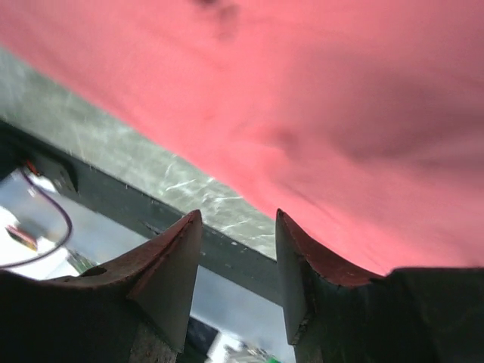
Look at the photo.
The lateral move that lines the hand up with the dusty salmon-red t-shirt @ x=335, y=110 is 0.051 metres to the right.
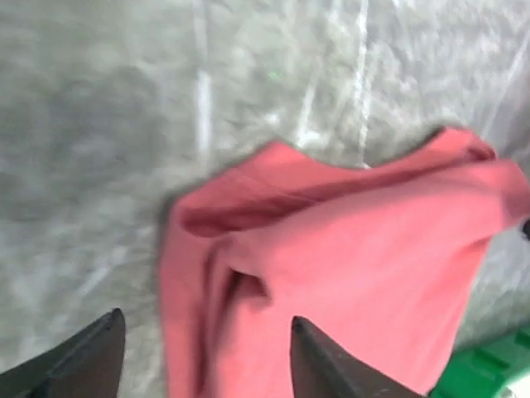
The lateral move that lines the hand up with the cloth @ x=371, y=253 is 0.075 metres to the right.
